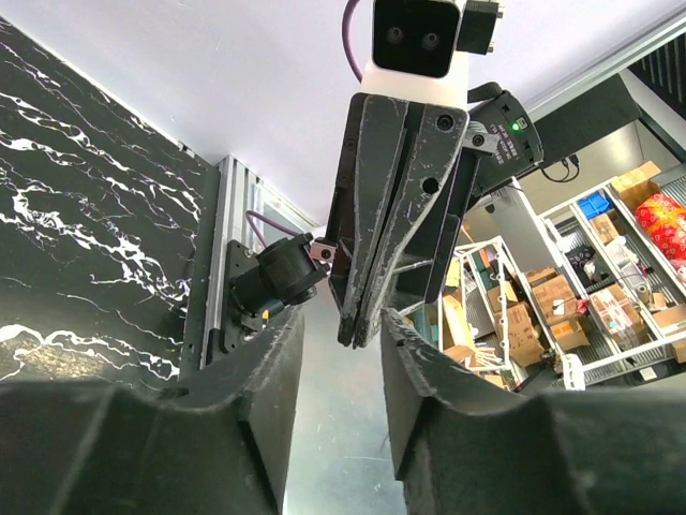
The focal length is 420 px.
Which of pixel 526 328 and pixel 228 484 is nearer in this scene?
pixel 228 484

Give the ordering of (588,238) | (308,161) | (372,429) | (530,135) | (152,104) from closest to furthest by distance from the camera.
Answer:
(530,135), (152,104), (372,429), (308,161), (588,238)

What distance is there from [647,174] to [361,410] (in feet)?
13.67

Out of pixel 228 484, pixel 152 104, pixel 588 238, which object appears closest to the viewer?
pixel 228 484

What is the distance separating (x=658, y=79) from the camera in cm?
383.2

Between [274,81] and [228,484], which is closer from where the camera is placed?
[228,484]

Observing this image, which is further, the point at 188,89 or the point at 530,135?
the point at 188,89

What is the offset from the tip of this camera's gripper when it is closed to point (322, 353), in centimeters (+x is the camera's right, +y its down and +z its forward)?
(-3.8, 14.4, 59.2)

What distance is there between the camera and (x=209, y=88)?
0.68 m

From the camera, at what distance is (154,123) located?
669mm

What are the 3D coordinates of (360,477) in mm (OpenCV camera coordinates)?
(26, 345, 663)

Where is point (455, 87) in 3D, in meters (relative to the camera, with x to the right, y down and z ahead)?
(0.058, -0.092, 0.220)

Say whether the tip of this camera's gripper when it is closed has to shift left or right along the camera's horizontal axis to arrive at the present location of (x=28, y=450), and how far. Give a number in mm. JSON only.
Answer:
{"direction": "left", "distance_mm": 25}

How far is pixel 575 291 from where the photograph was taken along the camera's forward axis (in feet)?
12.49

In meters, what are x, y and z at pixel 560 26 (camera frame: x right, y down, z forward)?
(0.367, -0.401, 0.705)

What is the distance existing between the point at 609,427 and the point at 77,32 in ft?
2.49

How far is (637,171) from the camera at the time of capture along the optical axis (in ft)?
12.44

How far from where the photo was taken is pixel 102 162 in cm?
53.8

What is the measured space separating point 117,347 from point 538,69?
81.8 centimetres

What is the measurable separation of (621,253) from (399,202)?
4.29 metres

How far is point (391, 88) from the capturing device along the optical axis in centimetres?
22.3

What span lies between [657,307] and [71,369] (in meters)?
4.19

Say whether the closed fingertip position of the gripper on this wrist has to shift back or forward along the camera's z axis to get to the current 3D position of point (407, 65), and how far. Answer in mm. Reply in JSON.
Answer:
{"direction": "forward", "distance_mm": 70}

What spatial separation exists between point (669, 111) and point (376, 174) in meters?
4.80

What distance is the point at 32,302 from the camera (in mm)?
390

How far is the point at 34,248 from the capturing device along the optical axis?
0.41 m

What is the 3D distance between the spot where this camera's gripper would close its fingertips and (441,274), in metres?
0.10
